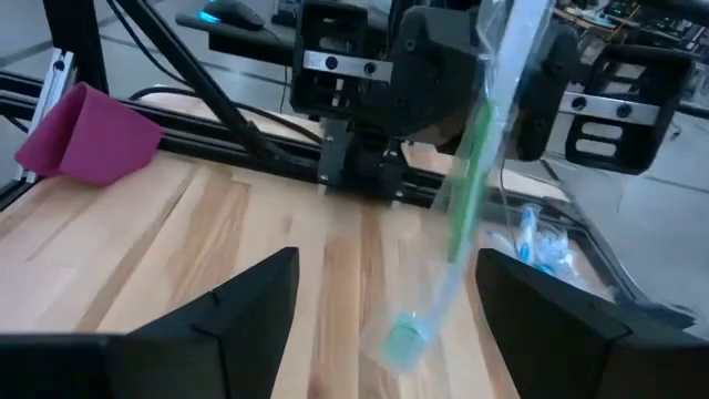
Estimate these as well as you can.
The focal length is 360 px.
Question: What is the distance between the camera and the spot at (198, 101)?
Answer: 0.60 m

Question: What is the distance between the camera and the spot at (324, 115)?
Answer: 0.20 m

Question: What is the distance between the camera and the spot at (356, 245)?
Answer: 0.44 m

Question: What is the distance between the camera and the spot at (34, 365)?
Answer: 0.04 m

